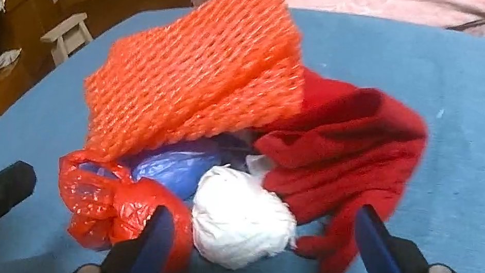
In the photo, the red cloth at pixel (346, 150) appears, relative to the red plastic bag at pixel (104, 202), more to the right.
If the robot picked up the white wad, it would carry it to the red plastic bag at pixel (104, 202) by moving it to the left in the frame.
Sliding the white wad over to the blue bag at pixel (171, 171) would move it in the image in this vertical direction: up.
